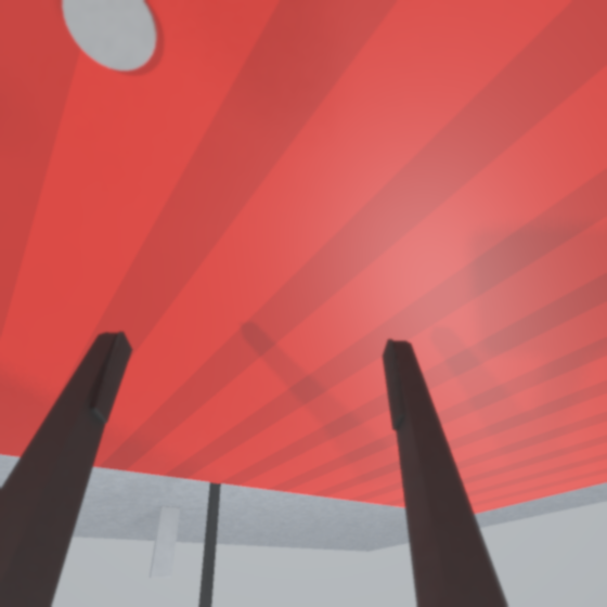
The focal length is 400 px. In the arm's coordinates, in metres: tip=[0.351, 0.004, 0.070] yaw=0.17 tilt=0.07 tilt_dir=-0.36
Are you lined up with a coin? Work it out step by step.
Coin: pixel (113, 30)
Where the gripper would land: (260, 237)
Gap right in the image ≈ -0.028 m
Gap up in the image ≈ 0.062 m
Image right, in the arm's axes = (cos(yaw), sin(yaw)) = (cos(0.17), sin(0.17)) = (0.986, 0.169)
Image up, in the arm's axes = (-sin(yaw), cos(yaw)) = (-0.169, 0.986)
Move = gap right · image right + gap up · image up = -0.028 · (0.986, 0.169) + 0.062 · (-0.169, 0.986) = (-0.038, 0.056) m
Goal = tip + move = (0.351, 0.004) + (-0.038, 0.056) = (0.313, 0.060) m
Length of the move = √((-0.038)² + 0.056²) = 0.068 m
Lined up (within 0.02 m)? 0.068 ≥ 0.02, so no
